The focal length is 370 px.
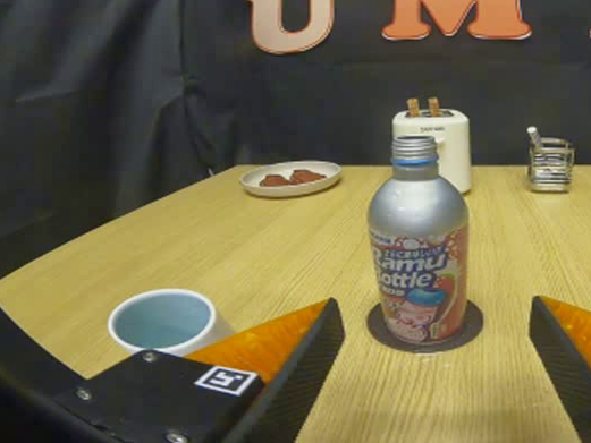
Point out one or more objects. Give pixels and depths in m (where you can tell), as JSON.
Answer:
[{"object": "coaster", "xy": [381, 332], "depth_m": 0.297}, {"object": "bottle", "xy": [418, 253], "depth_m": 0.231}, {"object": "cup", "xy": [163, 318]}]

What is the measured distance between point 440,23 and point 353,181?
51.0 centimetres

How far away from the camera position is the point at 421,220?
0.223m

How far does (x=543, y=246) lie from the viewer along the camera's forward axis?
14.83 inches

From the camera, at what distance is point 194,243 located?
535 mm

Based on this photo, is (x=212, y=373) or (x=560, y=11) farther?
(x=560, y=11)

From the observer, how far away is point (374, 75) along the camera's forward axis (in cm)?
86.8

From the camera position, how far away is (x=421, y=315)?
256 millimetres

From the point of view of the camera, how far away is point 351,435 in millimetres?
193

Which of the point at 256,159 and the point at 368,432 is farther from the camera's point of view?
the point at 256,159

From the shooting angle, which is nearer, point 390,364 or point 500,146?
point 390,364

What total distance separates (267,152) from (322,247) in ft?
2.368

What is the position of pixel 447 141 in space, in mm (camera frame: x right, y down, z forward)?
(262, -161, 584)

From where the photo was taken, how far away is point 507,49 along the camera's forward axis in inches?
26.36

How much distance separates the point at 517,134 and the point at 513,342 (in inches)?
28.39

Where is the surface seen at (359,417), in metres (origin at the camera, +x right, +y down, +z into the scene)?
(0.027, 0.152, 0.209)

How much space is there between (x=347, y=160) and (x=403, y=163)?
31.51 inches

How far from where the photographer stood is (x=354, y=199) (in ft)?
2.215
